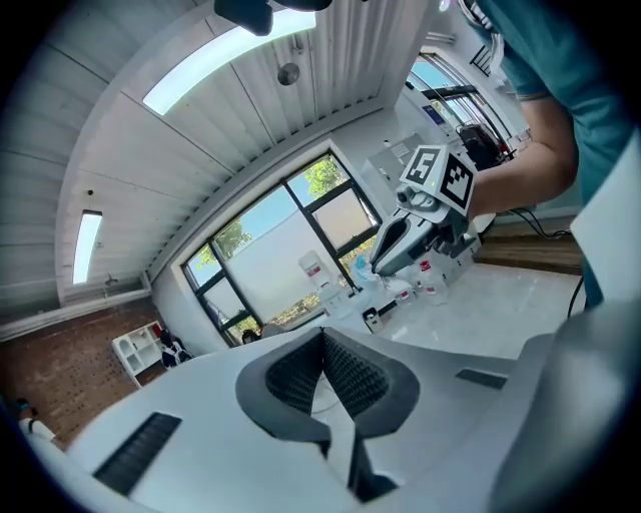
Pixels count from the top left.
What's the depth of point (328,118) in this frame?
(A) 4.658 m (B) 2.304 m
(B)
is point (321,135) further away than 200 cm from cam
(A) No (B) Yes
(B)
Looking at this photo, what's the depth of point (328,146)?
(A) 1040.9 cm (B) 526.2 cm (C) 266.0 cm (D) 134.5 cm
(C)
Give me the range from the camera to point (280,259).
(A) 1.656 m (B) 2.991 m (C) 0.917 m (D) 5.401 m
(B)
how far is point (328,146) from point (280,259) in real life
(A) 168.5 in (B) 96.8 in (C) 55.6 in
(B)
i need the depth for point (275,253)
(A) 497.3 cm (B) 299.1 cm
(B)
